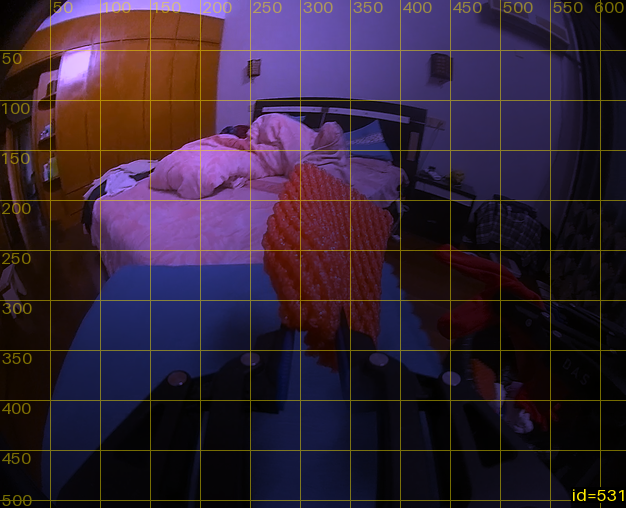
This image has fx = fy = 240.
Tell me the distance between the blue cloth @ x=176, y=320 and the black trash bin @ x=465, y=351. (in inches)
Straight line: 17.4 in.

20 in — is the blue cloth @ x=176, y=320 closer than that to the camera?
Yes

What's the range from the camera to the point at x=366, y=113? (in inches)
Close to 74.5 in.

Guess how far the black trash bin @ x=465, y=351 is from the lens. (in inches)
The camera is 11.2 in from the black trash bin @ x=465, y=351.

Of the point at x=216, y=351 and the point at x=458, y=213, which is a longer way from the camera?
The point at x=458, y=213 is further.

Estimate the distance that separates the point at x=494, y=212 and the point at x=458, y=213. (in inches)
~13.1 in

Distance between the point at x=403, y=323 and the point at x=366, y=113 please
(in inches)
83.6 in

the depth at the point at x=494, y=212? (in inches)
Roughly 58.0 in.

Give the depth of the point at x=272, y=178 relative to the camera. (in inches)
Close to 47.0 in.

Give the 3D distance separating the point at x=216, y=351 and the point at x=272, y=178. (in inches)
Close to 41.5 in.

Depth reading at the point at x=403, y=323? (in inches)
14.2 in, roughly.

